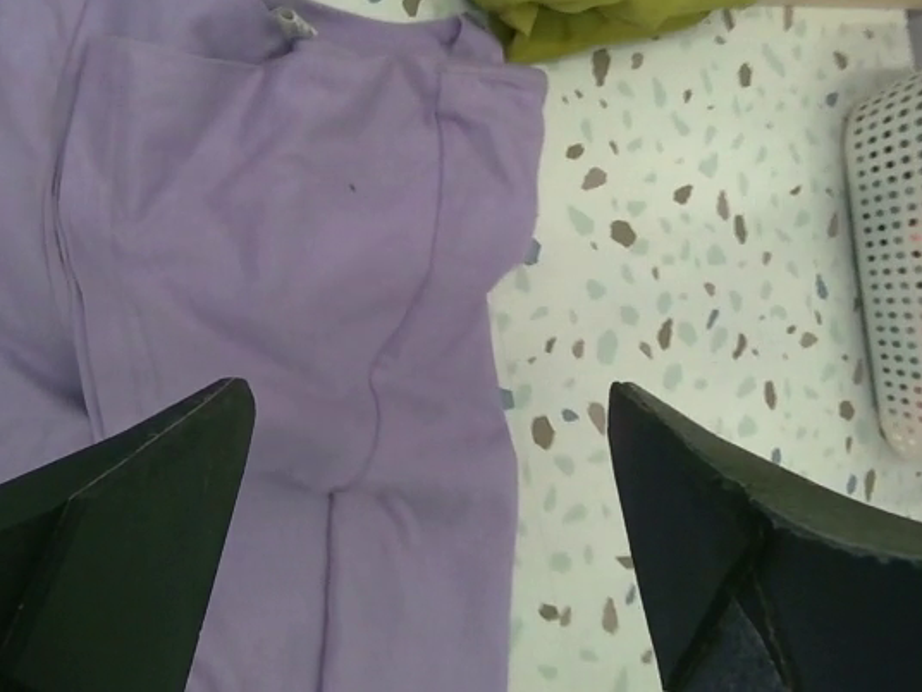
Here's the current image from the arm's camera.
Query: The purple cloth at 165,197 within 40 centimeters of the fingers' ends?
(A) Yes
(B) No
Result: (A)
